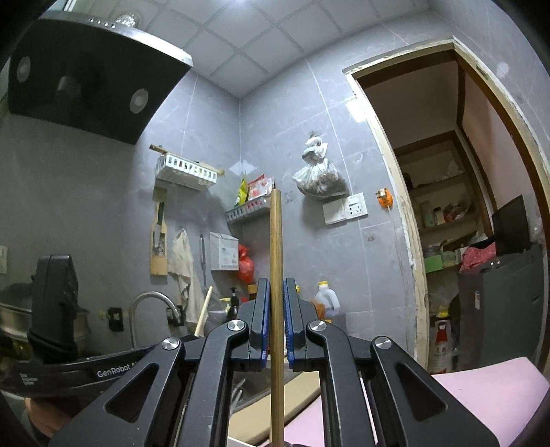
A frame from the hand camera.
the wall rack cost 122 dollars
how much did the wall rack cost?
122 dollars
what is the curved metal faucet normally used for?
running water for washing
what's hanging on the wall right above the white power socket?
a tied plastic bag
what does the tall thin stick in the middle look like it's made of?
wood
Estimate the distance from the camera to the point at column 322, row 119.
88.4 cm
